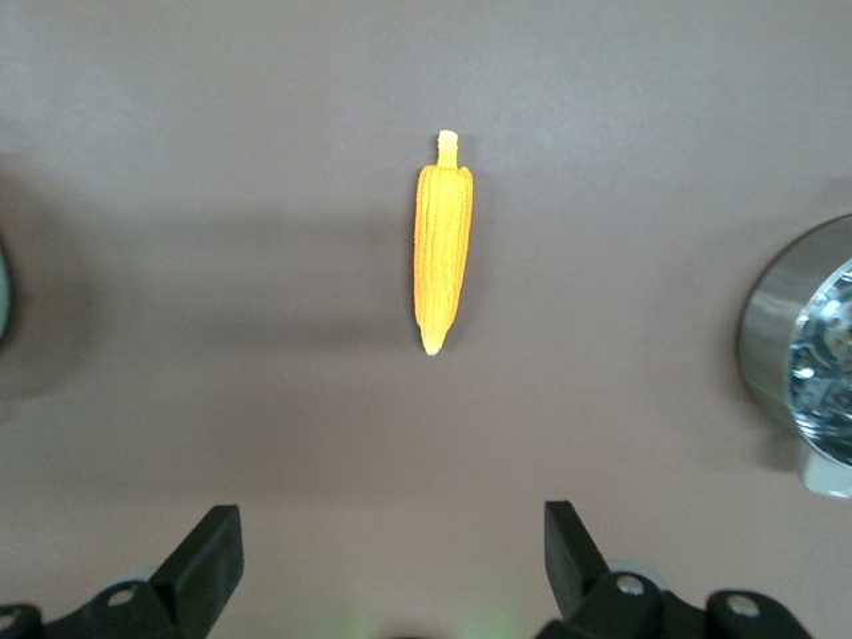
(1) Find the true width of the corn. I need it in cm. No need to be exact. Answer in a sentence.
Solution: I'd put it at 5 cm.
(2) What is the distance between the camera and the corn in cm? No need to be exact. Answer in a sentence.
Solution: The depth is 45 cm.
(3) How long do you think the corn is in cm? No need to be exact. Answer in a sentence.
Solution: I'd guess 21 cm.
